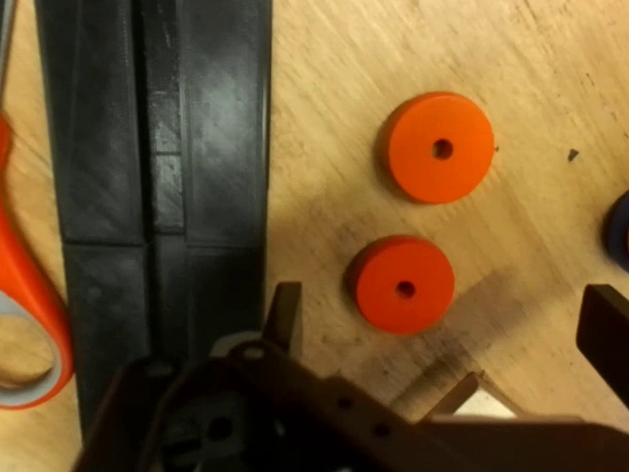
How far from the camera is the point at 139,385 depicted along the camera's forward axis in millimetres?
104

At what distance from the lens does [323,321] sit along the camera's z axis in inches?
7.77

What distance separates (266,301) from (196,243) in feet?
0.119

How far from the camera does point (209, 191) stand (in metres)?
0.167

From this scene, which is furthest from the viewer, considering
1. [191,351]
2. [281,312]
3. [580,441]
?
[191,351]

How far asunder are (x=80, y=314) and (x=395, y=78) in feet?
0.427

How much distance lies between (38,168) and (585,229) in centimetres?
19.2

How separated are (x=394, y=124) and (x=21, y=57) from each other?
0.116 m

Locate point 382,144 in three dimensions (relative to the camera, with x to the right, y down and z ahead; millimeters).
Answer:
(23, -31, 174)

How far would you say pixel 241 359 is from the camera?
11.4 cm

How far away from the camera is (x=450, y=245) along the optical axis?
189mm

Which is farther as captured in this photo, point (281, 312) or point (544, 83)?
point (544, 83)

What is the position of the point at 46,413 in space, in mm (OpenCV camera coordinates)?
(-102, 68, 207)

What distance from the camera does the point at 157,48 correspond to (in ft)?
0.525

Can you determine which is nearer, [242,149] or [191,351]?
[242,149]

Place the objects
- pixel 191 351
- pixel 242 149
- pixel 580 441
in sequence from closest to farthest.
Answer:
pixel 580 441, pixel 242 149, pixel 191 351

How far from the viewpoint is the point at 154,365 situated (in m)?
0.108

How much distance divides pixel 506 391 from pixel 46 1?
0.208 metres

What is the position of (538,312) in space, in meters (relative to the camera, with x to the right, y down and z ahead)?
(0.087, 0.030, 0.198)

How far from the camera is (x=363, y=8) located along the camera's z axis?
0.164 m

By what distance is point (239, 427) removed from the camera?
0.117 meters

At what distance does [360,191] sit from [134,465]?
0.389 ft

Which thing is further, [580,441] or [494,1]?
[494,1]
